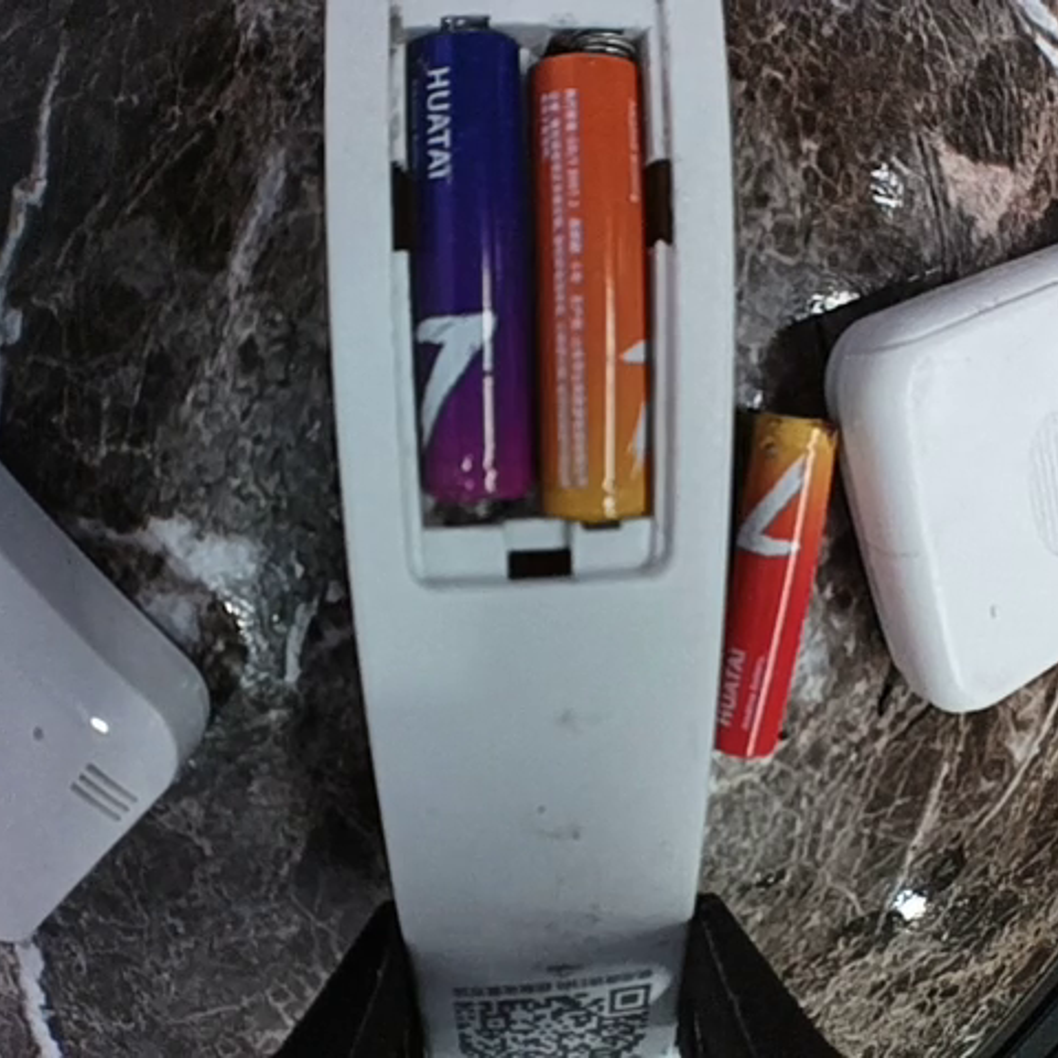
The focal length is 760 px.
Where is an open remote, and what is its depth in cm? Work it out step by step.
Pixel: (554, 728)
Edges: (344, 529), (730, 529)
Apparent span = 730 - 344 = 386 px
Real span ~ 3.5 cm
Depth = focal length * real span / apparent span = 760 * 3.5 / 386 = 6.9 cm
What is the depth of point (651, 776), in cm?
7.5
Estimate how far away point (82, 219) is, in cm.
7.5
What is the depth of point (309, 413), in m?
0.084
